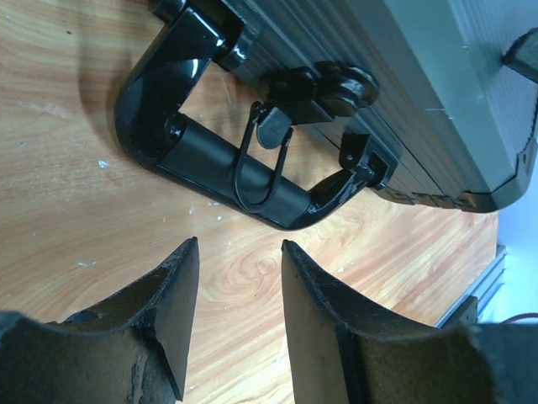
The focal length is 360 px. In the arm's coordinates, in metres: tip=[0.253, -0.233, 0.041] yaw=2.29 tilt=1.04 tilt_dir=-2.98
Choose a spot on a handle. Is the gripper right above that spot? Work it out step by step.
Handle: at (164, 139)
Going straight down, the gripper lands at: (190, 237)
Error right in the image: about -0.028 m
Error up in the image: about 0.043 m
Image right, in the arm's axes = (cos(yaw), sin(yaw)) = (cos(2.29), sin(2.29)) = (-0.659, 0.752)
Image up, in the arm's axes = (-sin(yaw), cos(yaw)) = (-0.752, -0.659)
Move = error right * image right + error up * image up = -0.028 * (-0.659, 0.752) + 0.043 * (-0.752, -0.659) = (-0.014, -0.049) m
New position = tip + move = (0.253, -0.233) + (-0.014, -0.049) = (0.239, -0.282) m
Length of the move = sqrt((-0.014)^2 + (-0.049)^2) = 0.051 m
Lined up (within 0.02 m)? 0.051 >= 0.02, so no
